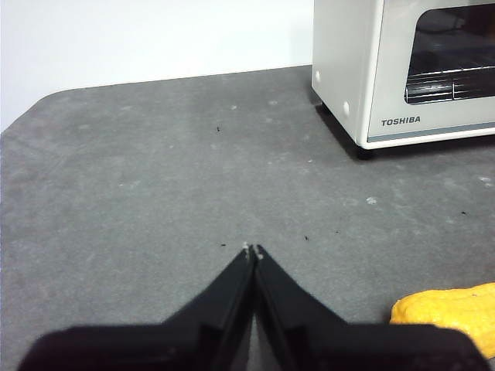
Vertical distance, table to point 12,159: 0.0 centimeters
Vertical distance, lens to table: 21.3 centimeters
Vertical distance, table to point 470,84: 8.4 centimeters
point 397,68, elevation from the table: 10.9 centimeters
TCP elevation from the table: 11.9 centimeters
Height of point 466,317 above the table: 3.8 centimeters
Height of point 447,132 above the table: 3.4 centimeters
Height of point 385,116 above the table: 6.0 centimeters
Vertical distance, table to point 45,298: 0.0 centimeters
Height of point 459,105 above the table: 6.4 centimeters
